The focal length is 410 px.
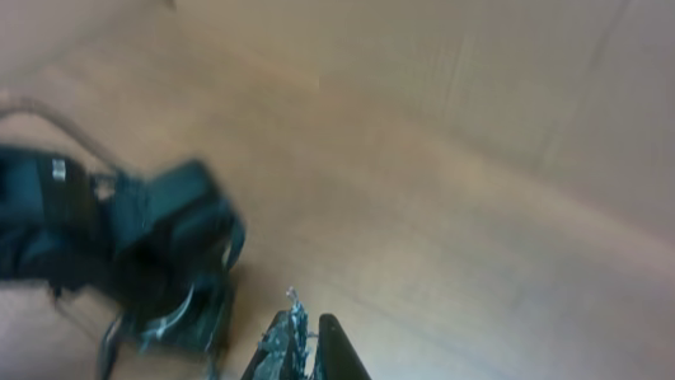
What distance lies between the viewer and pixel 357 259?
0.51 metres

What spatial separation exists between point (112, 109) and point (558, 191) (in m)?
0.72

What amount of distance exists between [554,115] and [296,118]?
1.203ft

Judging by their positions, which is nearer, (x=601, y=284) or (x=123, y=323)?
(x=123, y=323)

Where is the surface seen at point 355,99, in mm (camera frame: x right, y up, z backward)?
(29, 151, -691)

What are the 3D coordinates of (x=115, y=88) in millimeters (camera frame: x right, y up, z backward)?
(-418, 191, -745)

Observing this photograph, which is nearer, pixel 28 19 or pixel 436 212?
pixel 436 212

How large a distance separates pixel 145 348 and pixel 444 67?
517 millimetres

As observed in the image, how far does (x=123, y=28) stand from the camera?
2.878 ft

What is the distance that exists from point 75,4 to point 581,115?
0.94 metres

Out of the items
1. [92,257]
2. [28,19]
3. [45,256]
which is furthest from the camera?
[28,19]

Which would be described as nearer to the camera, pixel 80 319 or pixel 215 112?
pixel 80 319

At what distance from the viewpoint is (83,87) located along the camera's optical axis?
0.75 m

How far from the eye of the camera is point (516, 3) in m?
0.46

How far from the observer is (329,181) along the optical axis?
586 millimetres

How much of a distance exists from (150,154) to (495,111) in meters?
0.52

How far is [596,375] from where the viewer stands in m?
0.42

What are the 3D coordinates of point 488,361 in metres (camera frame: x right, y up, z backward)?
(0.155, -0.176, -0.433)

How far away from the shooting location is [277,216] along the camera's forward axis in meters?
0.55

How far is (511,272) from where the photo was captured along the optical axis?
1.616 ft

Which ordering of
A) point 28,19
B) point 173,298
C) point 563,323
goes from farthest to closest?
point 28,19 > point 563,323 > point 173,298

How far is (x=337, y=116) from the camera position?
668 mm

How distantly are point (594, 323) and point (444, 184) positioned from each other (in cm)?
23.1
